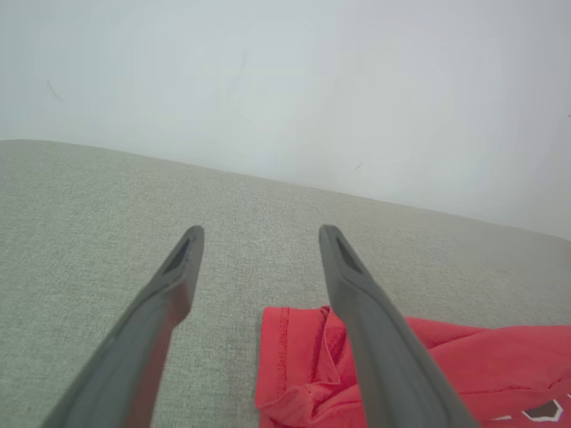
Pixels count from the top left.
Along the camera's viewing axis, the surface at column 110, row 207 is 0.26 m out.
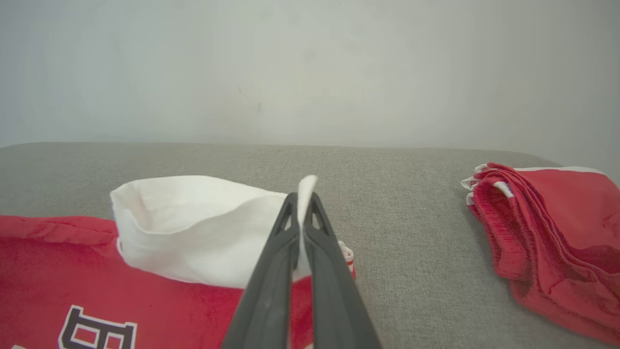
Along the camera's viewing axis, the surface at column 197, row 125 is 0.52 m out.
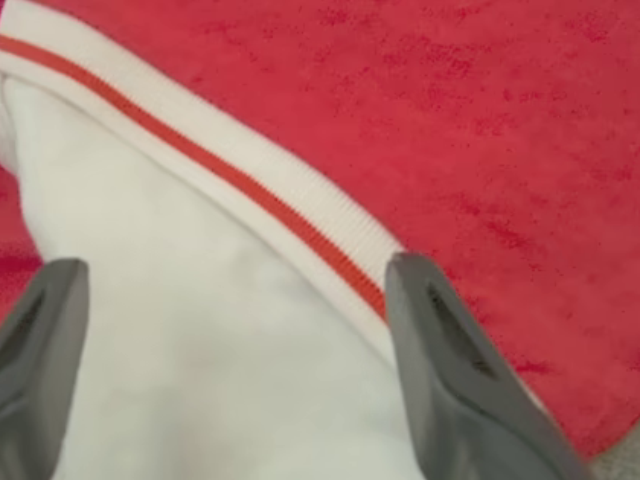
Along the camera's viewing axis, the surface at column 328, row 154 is 0.16 m out.
